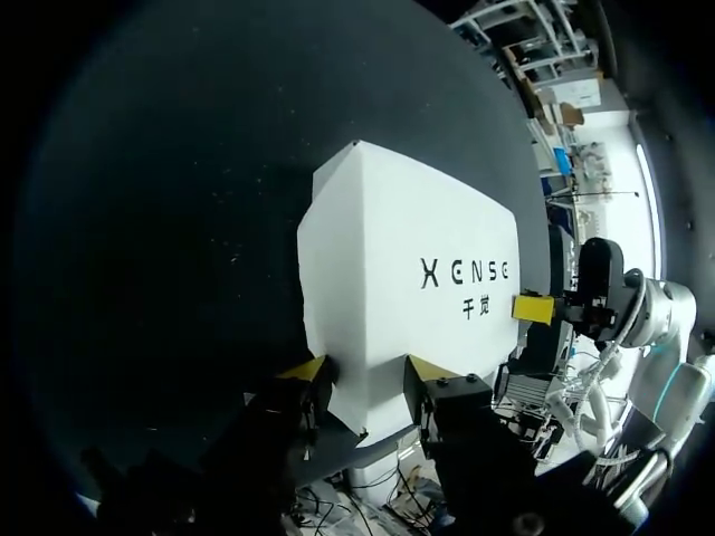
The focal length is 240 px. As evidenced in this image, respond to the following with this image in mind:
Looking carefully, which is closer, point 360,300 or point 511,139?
point 360,300

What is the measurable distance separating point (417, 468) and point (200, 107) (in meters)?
2.123

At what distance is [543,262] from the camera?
1.525 ft

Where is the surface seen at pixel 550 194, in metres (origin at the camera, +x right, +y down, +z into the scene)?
(2.998, -1.339, 2.844)

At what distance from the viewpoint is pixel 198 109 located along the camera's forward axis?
0.079 metres

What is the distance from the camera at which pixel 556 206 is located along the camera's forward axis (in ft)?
9.248

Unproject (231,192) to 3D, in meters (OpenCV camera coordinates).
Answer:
(-0.068, -0.042, 0.098)

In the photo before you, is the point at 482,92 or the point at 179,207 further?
the point at 482,92

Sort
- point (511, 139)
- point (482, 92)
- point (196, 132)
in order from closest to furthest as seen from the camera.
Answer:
point (196, 132)
point (482, 92)
point (511, 139)

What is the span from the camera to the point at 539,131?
0.911 metres

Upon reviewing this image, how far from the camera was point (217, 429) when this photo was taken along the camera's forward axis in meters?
0.088

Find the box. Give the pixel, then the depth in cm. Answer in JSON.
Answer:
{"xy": [413, 257], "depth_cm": 11.6}

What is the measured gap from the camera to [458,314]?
143mm

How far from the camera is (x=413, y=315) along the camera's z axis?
117 millimetres

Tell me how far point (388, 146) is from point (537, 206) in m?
0.505

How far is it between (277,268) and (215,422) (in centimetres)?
9.4

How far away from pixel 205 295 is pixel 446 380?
0.112 m

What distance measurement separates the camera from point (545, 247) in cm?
49.1
